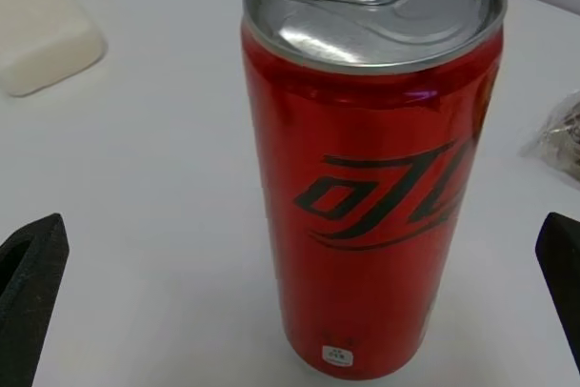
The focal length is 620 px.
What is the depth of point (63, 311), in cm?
26.8
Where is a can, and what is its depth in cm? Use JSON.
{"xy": [375, 0], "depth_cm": 12.0}
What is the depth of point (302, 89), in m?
0.120
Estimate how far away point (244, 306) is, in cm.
26.0
